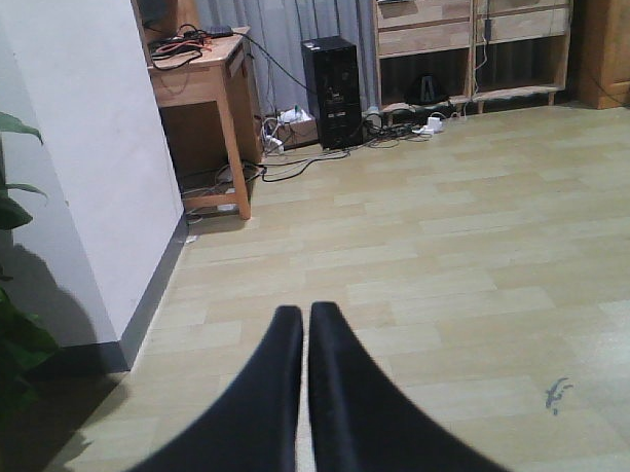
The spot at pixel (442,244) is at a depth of 1.96m.
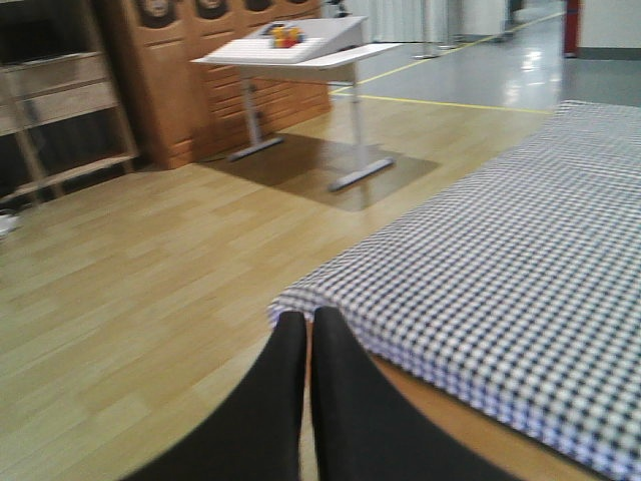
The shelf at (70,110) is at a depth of 3.01m.
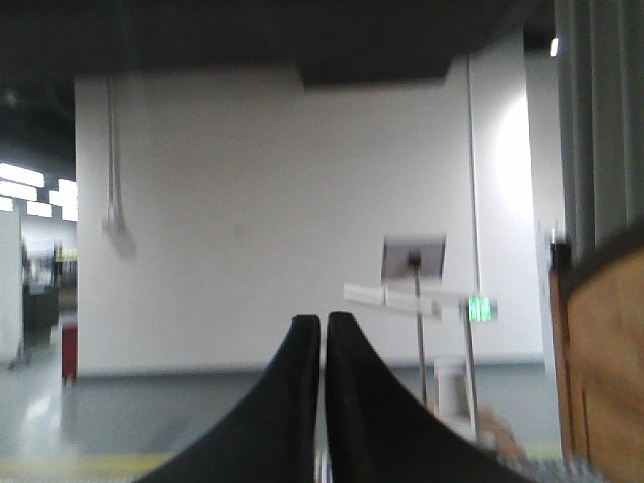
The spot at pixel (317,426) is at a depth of 0.10m.
